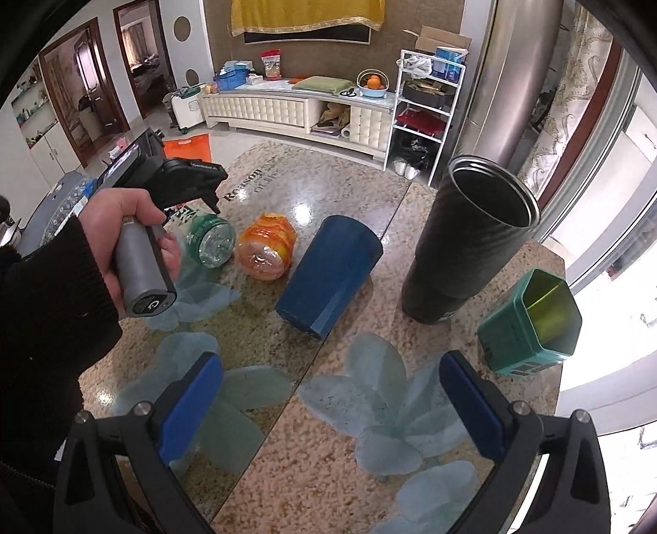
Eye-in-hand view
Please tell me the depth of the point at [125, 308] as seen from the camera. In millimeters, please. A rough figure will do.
114
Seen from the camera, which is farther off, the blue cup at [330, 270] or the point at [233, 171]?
point at [233, 171]
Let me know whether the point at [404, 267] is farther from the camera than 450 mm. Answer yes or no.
no
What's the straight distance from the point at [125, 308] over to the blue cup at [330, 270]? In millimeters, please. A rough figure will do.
175
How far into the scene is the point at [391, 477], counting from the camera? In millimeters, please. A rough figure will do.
184
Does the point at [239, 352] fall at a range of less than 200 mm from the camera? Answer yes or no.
no
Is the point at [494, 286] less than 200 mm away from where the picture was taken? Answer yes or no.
no
